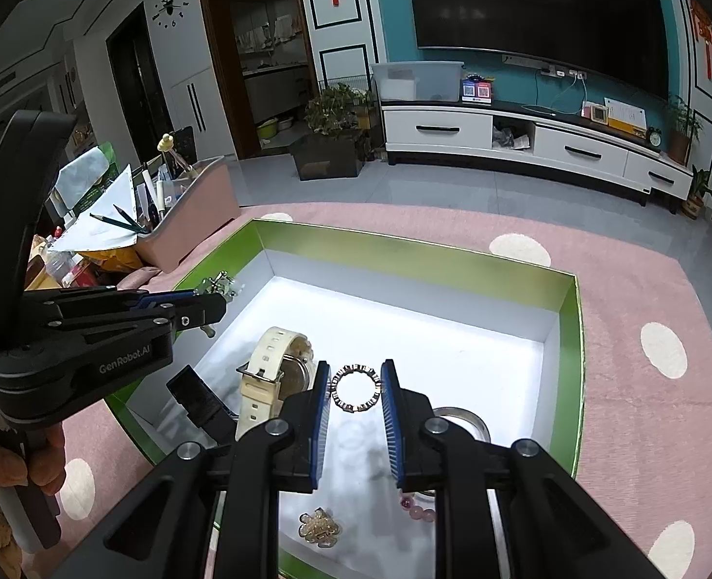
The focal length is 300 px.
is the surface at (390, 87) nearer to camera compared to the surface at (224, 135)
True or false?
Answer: true
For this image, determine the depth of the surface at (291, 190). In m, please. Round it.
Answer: 1.6
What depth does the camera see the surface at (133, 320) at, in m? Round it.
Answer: 0.1
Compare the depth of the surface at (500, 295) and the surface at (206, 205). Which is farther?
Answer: surface at (206, 205)
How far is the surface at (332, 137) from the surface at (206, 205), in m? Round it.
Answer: 1.4
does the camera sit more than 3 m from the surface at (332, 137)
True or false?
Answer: false
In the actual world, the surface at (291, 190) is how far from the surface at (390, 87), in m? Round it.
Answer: 0.8
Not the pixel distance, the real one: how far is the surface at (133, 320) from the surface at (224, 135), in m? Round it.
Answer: 2.8
